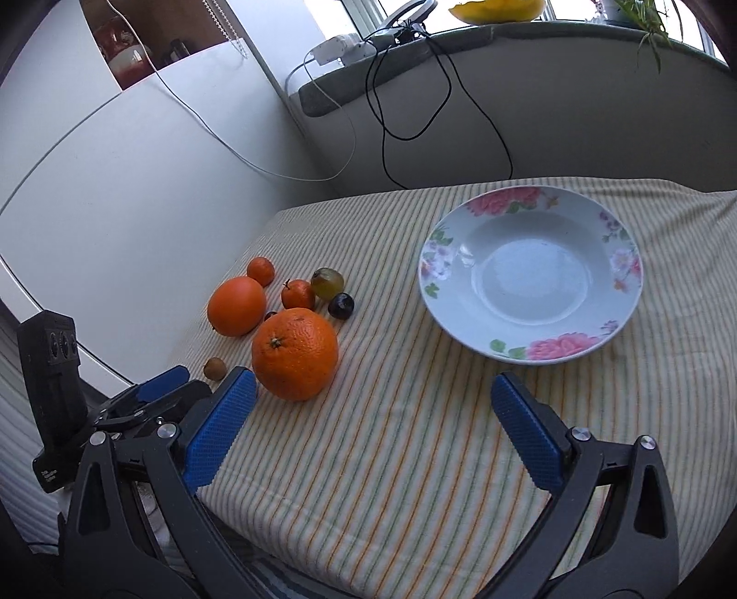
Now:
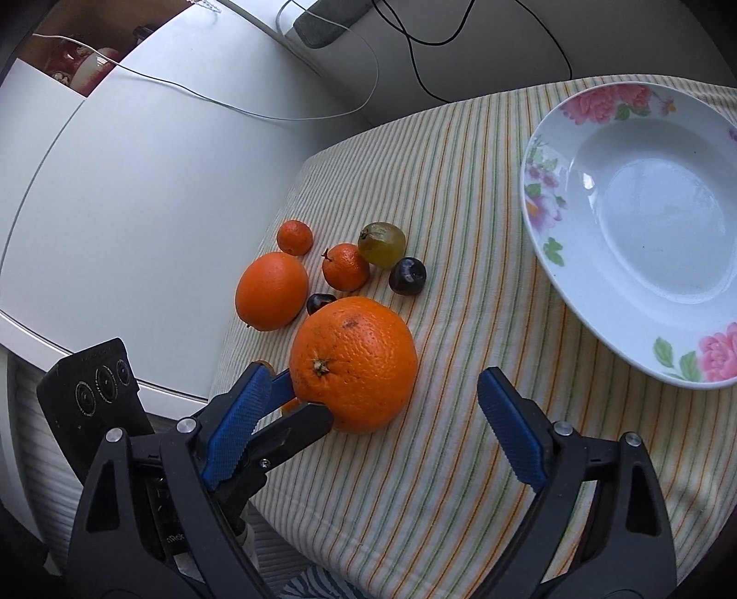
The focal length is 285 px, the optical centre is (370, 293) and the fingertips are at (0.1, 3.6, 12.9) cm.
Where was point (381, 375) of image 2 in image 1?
[314, 350]
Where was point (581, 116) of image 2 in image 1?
[480, 210]
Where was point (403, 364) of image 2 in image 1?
[329, 348]
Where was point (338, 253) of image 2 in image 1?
[295, 284]
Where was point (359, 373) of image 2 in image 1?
[300, 347]
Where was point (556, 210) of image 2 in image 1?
[442, 268]
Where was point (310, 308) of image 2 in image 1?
[268, 317]
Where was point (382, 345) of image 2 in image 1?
[316, 333]
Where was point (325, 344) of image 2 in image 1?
[281, 328]
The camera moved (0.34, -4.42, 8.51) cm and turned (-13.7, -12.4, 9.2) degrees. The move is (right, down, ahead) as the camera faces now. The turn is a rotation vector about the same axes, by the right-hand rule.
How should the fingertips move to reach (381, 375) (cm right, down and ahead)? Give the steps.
Same point in image 1: (314, 350)
Lens distortion: small
Corrected for the turn = (314, 350) rotated by (13.7, 12.4, -9.2) degrees = (381, 284)
Parallax in y = 284 - 375 = -91 px
Pixels from centre = 284 - 293 = -9 px
Depth = (focal length * move down - pixels from centre * move ahead) / parallax = (285 * (-4.42) - (-9) * 8.51) / (-91) = (-1259.7 - (-76.59)) / (-91) = -1183.11 / (-91) = 13.0 cm
Right of the camera ≈ 0.5 cm
Down from the camera ≈ 3.9 cm
Offset = (right, down, depth) - fingertips = (0.5, 3.9, 13.0) - (0.1, 3.6, 12.9) = (0.4, 0.3, 0.1) cm
Would the fingertips close on that exact spot? yes
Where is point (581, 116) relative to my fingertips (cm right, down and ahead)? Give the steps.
Same point in image 1: (480, 210)
Lens distortion: too large to triangulate
Depth ≈ 11.5 cm
Right of the camera ≈ 13.4 cm
Down from the camera ≈ -11.2 cm
Offset = (right, down, depth) - fingertips = (13.4, -11.2, 11.5) - (0.1, 3.6, 12.9) = (13.3, -14.8, -1.4) cm
Would the fingertips close on that exact spot? no
